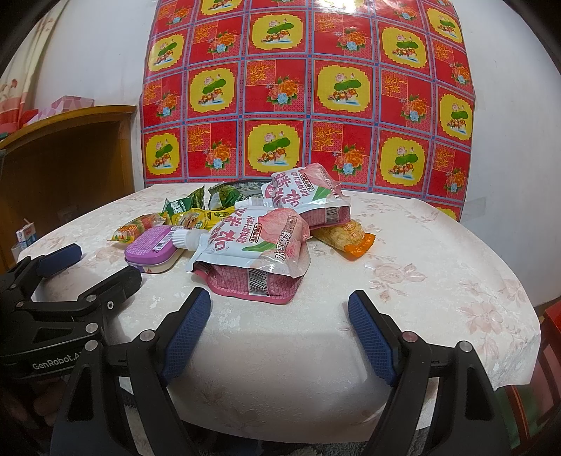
(1) Need depth of the orange-yellow packet at (351, 237) from the camera.
Solution: 18.5 cm
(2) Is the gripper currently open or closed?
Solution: It is open.
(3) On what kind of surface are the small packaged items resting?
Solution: A white, rounded tabletop.
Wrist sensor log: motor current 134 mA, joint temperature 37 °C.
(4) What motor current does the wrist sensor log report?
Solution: 134 mA.
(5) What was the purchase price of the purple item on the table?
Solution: The photo cannot show that.
